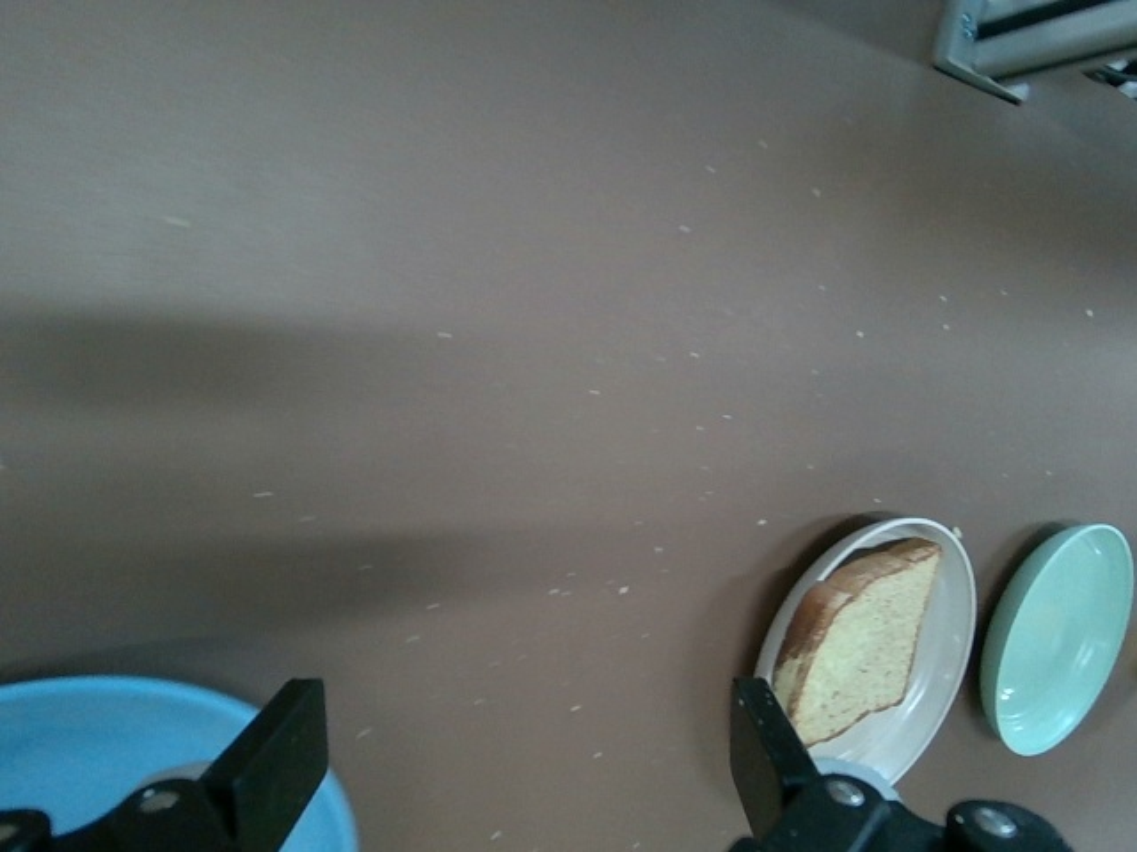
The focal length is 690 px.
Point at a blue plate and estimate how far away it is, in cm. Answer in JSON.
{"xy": [1059, 620], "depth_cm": 57.7}
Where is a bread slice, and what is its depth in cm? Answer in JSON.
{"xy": [846, 655], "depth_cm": 39.2}
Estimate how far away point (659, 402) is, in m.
0.332
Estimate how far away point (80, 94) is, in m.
0.204
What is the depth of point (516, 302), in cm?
28.5
